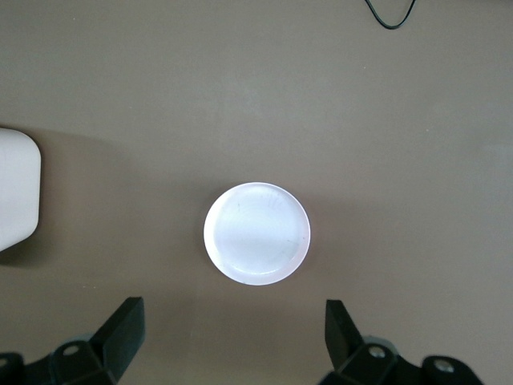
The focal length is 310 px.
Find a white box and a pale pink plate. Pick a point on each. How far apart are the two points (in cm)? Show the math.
White box: pixel (16, 188), depth ≈ 47.3 cm
Pale pink plate: pixel (256, 233), depth ≈ 55.4 cm
Difference in the image plane ≈ 37.8 cm
Depth difference = 55.4 − 47.3 = 8.1 cm
Distance = √(difference in the image plane² + depth difference²) = √(37.8² + 8.1²) = 38.7 cm
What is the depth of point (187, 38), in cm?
50.8
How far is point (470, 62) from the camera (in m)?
0.506
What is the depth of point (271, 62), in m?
0.512
